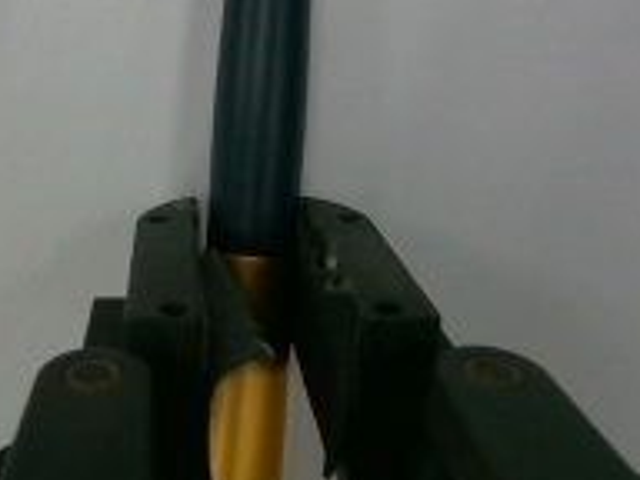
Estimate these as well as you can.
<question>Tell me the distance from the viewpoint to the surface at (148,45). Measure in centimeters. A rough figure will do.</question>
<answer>Estimated at 11 cm.</answer>
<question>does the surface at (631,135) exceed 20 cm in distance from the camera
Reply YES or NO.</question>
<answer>NO.</answer>
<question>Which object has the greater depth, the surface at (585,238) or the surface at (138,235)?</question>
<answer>The surface at (585,238) is further away.</answer>
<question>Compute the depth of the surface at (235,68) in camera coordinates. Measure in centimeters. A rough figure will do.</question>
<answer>The depth is 9 cm.</answer>
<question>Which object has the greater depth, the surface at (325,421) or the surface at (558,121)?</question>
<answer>The surface at (558,121), I'd say.</answer>
